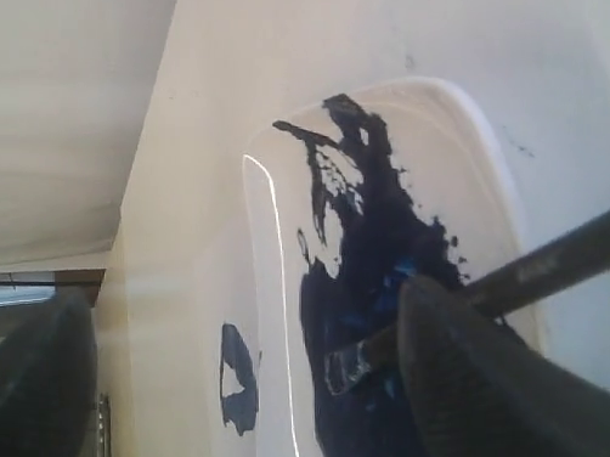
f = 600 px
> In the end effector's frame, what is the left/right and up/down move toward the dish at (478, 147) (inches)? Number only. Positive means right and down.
+3.1, -0.4
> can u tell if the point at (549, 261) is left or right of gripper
right
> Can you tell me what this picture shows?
A close, tilted view of a shallow, pale tray with rounded corners, smeared with a dark substance, with a dark stick-like tool reaching into it and blurry dark gripper fingers at the edges.
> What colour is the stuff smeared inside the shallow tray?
Very dark blue, almost black
